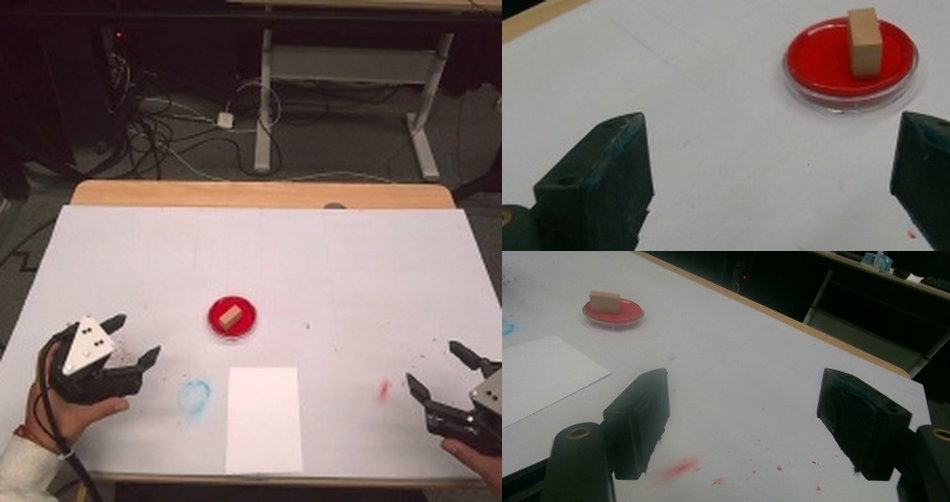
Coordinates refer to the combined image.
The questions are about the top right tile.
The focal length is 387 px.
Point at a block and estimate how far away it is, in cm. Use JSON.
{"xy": [863, 40], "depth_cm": 20.2}
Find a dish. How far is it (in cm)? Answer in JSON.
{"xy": [820, 61], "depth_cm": 23.7}
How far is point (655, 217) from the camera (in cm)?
19.9
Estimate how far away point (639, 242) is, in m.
0.190
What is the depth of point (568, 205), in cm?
7.3
